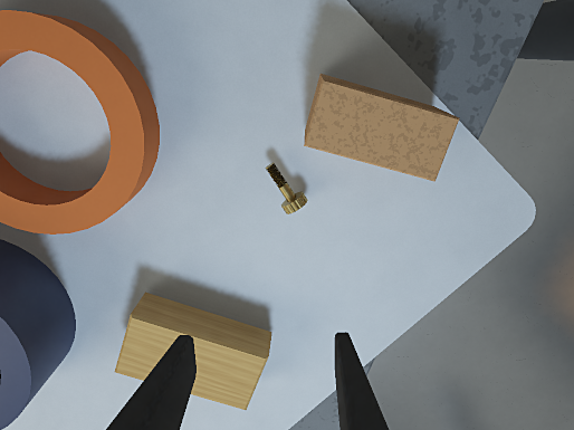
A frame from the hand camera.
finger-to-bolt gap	145 millimetres.
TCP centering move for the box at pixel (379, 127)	Right by 42 millimetres, then up by 38 millimetres.
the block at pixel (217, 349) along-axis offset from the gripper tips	133 millimetres.
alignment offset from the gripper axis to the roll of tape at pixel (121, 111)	Left by 79 millimetres, then up by 43 millimetres.
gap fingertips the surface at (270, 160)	156 millimetres.
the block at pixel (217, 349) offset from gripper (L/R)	Left by 42 millimetres.
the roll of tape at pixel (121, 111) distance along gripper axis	131 millimetres.
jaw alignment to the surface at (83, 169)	Left by 114 millimetres, then up by 9 millimetres.
